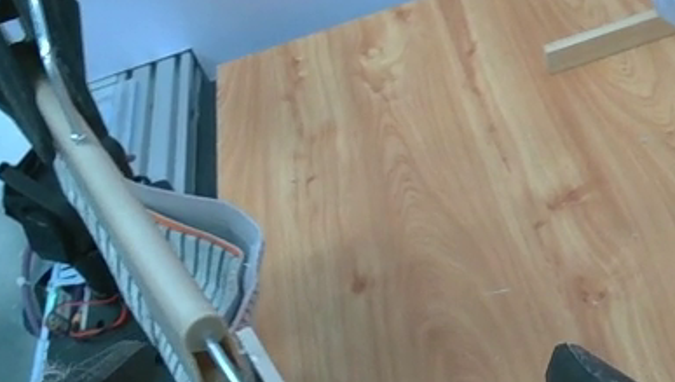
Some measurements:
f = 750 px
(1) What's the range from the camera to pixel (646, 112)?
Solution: 23 inches.
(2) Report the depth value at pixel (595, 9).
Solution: 28 inches.
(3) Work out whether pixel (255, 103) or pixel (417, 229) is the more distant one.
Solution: Pixel (255, 103).
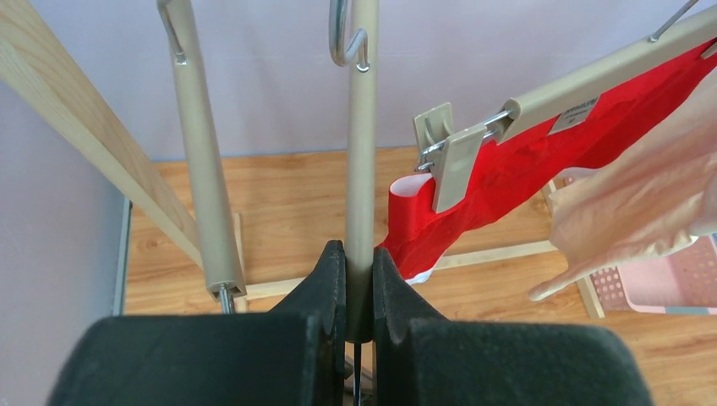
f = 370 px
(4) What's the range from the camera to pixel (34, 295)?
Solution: 16 inches.
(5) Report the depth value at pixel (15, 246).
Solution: 15 inches.
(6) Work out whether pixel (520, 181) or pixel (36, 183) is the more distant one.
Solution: Pixel (36, 183).
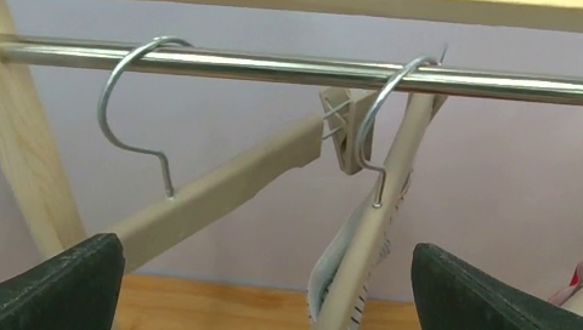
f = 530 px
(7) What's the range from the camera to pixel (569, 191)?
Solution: 23 inches.
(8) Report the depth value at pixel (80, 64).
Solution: 7 inches.
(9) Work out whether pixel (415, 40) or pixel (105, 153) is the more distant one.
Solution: Pixel (105, 153).
